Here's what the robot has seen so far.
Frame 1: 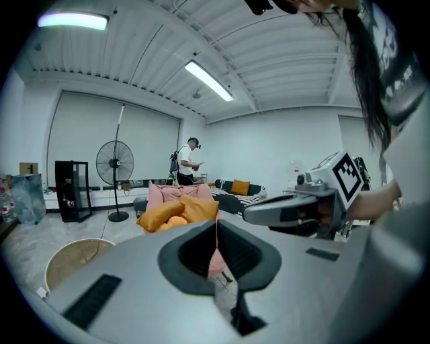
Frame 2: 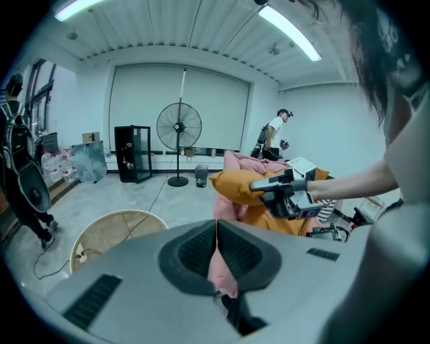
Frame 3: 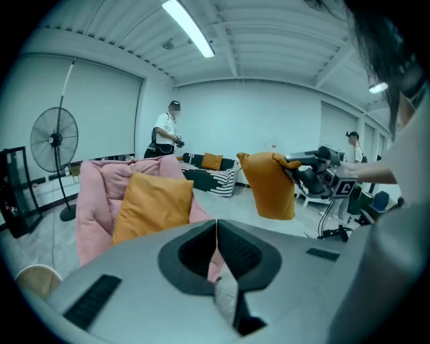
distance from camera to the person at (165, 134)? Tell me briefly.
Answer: Close to 4.9 ft.
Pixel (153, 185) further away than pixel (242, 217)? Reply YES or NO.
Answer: NO.
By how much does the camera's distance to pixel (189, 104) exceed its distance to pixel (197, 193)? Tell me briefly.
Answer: My estimate is 1.9 ft.
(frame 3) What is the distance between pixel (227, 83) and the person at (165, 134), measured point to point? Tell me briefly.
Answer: About 6.9 ft.
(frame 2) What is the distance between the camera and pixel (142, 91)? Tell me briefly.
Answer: Its depth is about 5.3 ft.
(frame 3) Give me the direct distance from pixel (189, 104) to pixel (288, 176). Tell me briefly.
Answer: I get 10.3 ft.
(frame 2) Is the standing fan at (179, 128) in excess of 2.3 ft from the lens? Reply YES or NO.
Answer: YES.
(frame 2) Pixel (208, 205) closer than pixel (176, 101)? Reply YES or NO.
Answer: YES.
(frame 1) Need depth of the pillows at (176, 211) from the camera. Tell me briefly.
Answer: That's 2.5 ft.
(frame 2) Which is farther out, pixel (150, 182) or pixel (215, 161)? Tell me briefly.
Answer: I think pixel (215, 161).
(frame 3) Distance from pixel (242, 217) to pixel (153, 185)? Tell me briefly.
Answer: 4.3 ft or so.
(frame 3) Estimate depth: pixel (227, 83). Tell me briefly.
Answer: 6.9 ft.
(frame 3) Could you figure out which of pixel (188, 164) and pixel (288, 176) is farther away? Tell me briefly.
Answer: Pixel (188, 164) is farther.
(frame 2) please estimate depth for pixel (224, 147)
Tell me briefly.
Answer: Depth: 9.0 ft.
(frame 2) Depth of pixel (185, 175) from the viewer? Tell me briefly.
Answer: The camera is 7.4 ft from pixel (185, 175).
